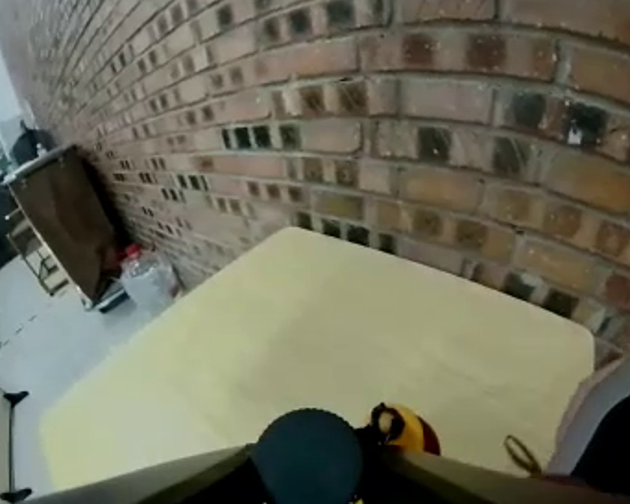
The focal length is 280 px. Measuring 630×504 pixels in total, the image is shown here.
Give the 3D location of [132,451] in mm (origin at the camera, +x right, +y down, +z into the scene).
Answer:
(-220, 225, 237)

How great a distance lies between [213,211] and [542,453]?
0.902 m

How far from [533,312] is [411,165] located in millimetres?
283

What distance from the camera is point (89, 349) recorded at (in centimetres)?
136.6

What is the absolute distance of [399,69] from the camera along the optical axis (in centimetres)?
34.4

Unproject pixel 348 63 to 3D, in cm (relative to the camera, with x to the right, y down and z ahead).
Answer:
(4.7, -27.3, 38.1)

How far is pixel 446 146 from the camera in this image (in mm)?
359

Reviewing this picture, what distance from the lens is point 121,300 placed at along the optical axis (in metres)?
1.643

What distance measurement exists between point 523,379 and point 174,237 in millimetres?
1285

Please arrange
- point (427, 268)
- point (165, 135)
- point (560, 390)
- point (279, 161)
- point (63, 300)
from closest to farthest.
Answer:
point (560, 390)
point (427, 268)
point (279, 161)
point (165, 135)
point (63, 300)

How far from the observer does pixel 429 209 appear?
42.0 centimetres

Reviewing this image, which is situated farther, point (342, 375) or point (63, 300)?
point (63, 300)

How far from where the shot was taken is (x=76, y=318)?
5.383ft

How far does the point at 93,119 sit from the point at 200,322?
1331 millimetres

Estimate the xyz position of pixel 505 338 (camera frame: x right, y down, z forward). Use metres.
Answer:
(0.256, 0.105, 0.319)

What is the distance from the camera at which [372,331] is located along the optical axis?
35.7 cm

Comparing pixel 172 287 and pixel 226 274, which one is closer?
pixel 226 274

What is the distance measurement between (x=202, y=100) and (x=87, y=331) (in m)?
1.763

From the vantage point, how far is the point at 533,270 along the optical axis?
1.143 feet

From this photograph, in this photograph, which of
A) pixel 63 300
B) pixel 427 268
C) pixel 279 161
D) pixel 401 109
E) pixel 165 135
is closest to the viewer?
pixel 401 109

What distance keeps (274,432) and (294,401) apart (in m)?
0.227

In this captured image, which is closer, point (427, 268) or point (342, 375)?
point (342, 375)

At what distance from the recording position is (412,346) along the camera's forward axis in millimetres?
329
